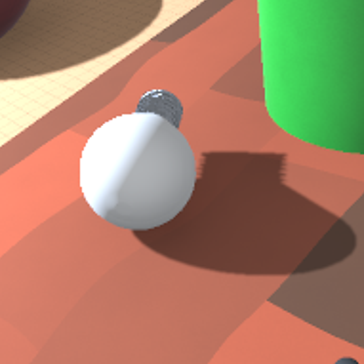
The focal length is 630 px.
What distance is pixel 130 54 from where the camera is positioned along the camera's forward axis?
1.037 ft

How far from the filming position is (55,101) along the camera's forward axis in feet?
0.95

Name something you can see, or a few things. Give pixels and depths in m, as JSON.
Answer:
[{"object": "bulb", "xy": [139, 164], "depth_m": 0.182}]

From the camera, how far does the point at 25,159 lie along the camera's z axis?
0.25 metres

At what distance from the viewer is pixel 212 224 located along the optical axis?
0.20 metres

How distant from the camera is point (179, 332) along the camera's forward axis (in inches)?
6.68
